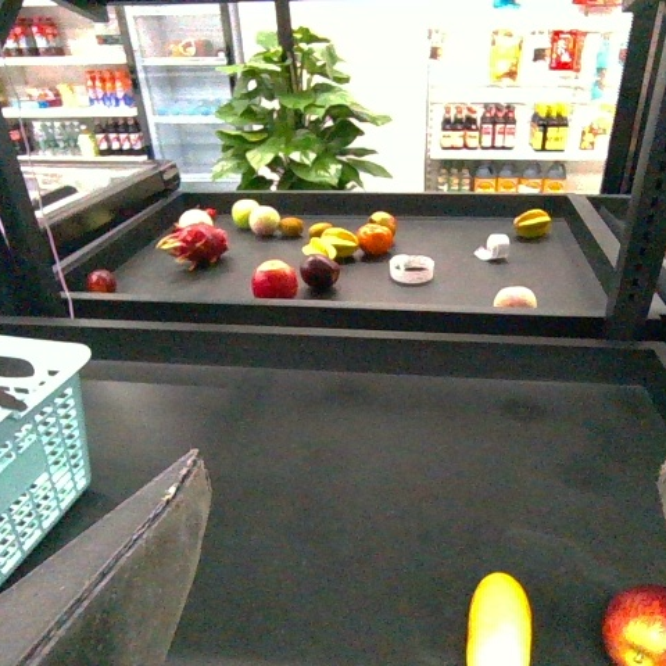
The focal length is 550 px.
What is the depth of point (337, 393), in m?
0.864
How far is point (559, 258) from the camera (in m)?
1.301
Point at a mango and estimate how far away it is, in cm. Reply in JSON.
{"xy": [500, 622], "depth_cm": 47.8}
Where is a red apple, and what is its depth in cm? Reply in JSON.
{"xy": [650, 629], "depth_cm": 46.7}
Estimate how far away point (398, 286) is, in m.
1.189
